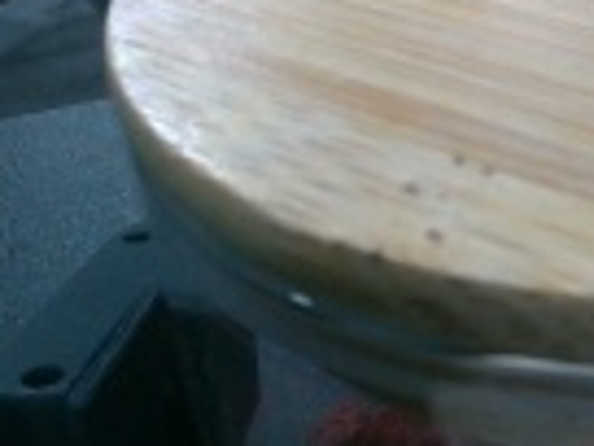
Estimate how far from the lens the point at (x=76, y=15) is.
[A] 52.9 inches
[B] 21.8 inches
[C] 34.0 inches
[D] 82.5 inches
[D] 82.5 inches
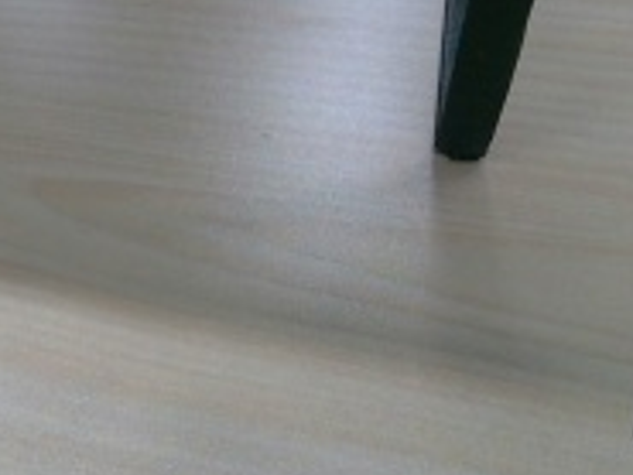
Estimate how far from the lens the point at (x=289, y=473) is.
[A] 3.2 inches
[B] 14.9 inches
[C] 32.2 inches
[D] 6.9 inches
[D] 6.9 inches
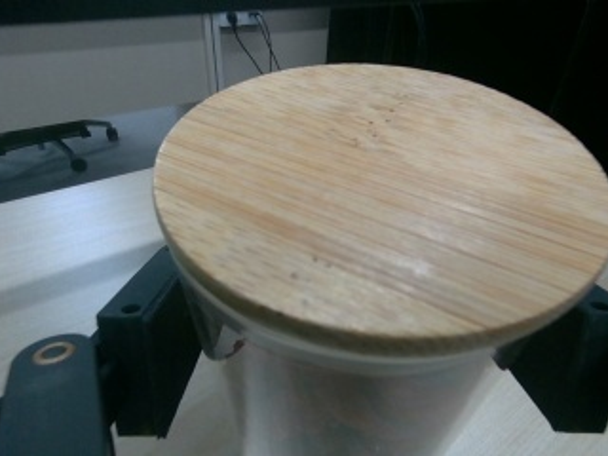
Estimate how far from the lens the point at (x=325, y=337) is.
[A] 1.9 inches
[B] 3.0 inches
[A] 1.9 inches
